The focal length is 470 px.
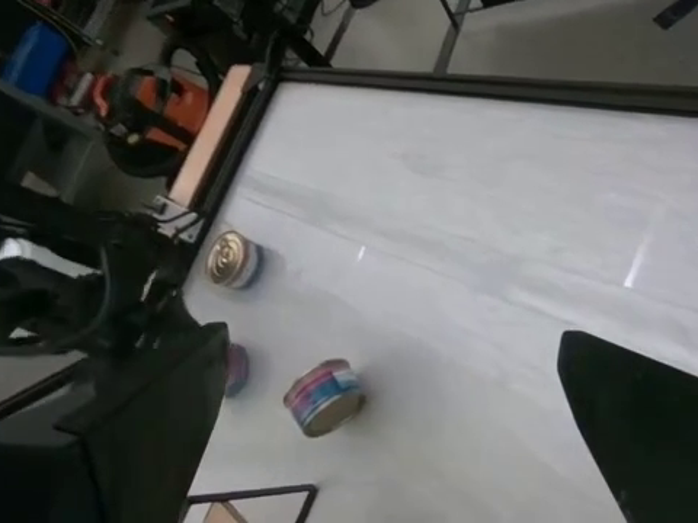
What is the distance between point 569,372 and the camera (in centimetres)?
10.2

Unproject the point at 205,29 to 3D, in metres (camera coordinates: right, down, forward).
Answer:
(-0.689, -1.118, 2.268)

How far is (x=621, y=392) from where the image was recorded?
85mm

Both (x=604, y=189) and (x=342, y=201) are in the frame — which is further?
(x=342, y=201)

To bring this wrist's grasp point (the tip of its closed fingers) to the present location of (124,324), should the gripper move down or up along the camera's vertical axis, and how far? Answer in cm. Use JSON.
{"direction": "down", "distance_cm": 3.4}

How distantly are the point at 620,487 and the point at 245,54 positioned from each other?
2.60m

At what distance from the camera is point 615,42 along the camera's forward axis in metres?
1.35

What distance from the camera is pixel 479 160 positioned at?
54.9 cm

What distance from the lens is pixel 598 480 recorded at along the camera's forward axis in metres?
0.39

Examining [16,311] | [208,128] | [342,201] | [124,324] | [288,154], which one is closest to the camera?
[16,311]

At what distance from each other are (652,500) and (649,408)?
0.01m

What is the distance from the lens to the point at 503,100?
553 millimetres

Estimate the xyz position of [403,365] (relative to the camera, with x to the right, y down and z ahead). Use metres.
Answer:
(0.061, 0.116, 0.526)

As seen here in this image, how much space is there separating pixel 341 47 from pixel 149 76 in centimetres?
89.4

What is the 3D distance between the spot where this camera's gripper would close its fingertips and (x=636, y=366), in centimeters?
4.7

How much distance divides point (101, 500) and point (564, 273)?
0.46 meters

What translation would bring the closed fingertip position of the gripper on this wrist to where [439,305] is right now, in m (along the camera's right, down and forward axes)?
(0.089, 0.030, 0.412)

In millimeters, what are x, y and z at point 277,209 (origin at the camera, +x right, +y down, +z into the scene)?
(-113, -81, 742)

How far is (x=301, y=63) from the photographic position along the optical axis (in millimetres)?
862

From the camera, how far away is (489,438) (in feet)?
1.47

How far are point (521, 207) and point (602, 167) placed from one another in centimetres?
8.5

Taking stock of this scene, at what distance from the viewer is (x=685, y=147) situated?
423 mm

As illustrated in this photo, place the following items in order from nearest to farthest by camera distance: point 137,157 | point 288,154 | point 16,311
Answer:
point 16,311
point 288,154
point 137,157

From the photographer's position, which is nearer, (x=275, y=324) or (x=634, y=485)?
(x=634, y=485)

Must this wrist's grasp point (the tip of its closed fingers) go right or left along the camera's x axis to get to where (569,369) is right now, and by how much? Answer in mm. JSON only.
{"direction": "right", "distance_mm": 36}

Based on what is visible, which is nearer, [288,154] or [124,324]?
[124,324]

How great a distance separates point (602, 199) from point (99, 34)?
470.8cm
